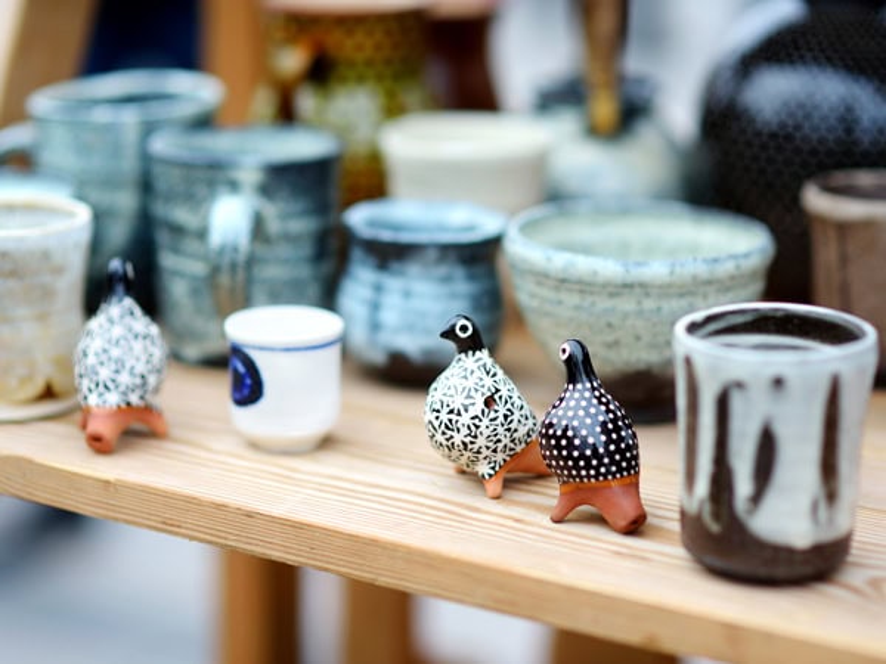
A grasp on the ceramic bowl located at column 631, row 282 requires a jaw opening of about 4.4 inches.
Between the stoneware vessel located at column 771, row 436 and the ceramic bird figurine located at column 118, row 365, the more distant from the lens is the ceramic bird figurine.
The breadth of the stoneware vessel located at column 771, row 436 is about 2.6 inches.
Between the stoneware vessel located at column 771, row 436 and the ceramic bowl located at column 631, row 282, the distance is 5.9 inches.
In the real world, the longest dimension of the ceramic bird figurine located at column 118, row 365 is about 3.2 inches.
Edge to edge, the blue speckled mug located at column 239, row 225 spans 3.8 inches.
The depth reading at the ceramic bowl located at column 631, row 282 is 32.7 inches.
